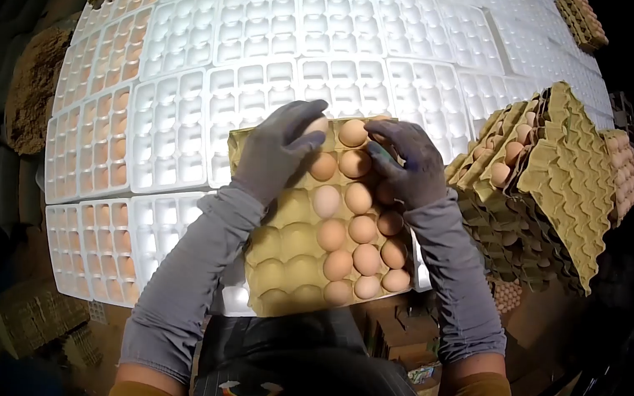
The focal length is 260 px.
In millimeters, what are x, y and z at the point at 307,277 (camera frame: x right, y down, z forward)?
(-16, 122, 383)

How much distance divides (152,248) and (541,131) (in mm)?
756

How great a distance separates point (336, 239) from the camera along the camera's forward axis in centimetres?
37.2

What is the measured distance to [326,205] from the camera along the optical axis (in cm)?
37.0

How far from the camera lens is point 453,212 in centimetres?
27.9

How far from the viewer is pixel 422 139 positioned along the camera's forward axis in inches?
10.72

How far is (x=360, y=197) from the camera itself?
1.227ft

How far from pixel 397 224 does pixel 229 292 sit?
0.364 m

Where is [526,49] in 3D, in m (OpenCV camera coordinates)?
(0.683, -0.485, 0.512)

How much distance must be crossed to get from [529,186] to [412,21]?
0.478 m

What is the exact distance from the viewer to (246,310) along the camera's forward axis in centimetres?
45.0

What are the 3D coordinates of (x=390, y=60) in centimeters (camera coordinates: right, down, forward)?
(15.4, -29.3, 47.1)

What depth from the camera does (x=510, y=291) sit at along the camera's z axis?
125.7 cm

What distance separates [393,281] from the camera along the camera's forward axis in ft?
1.254

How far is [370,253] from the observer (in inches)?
14.86
